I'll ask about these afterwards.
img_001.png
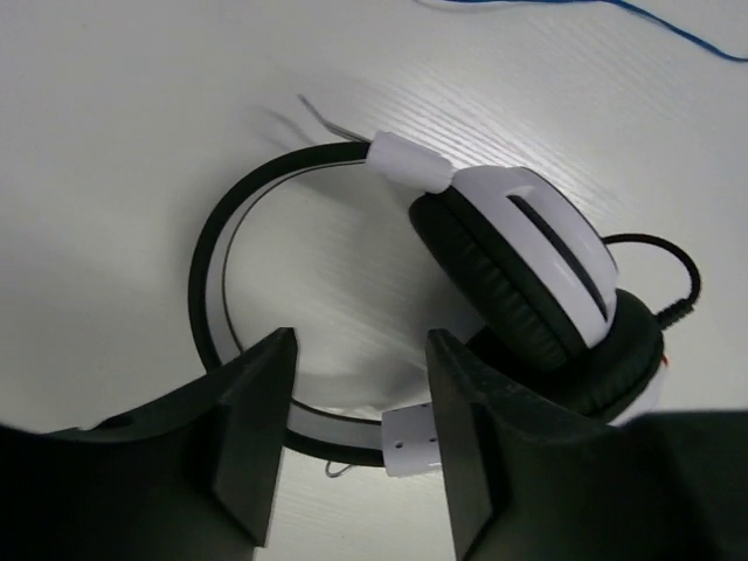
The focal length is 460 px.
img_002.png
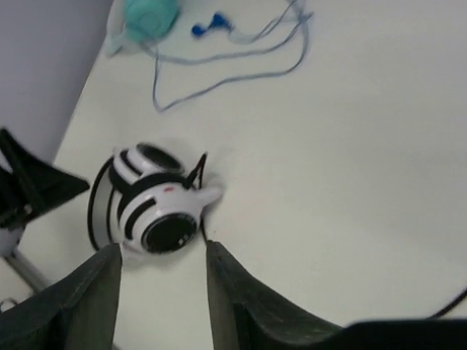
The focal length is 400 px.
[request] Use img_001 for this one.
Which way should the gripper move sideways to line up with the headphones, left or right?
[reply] Right.
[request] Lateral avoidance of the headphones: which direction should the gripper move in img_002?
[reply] Right.
